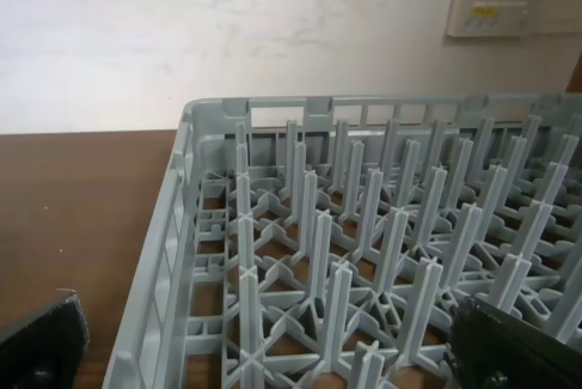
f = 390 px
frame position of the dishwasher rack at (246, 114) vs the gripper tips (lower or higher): higher
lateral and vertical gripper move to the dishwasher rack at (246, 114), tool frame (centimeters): left: 2.6 / down: 5.1
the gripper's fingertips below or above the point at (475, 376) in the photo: above
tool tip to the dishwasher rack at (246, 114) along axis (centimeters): 35.2
